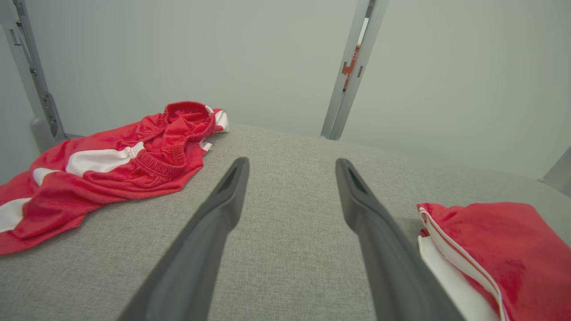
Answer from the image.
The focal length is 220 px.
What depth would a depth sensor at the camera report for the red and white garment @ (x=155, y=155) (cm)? 27.4 centimetres
